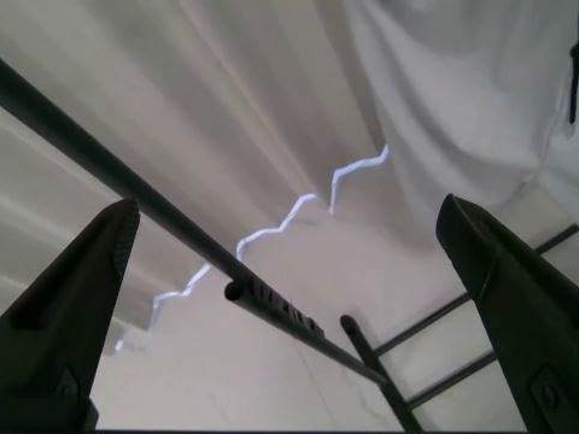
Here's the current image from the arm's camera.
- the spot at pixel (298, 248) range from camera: 128 centimeters.
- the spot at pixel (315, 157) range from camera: 121 centimeters.
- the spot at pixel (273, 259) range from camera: 129 centimeters.
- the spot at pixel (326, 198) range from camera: 130 centimeters.
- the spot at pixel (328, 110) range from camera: 112 centimeters.
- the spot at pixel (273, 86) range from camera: 98 centimeters.
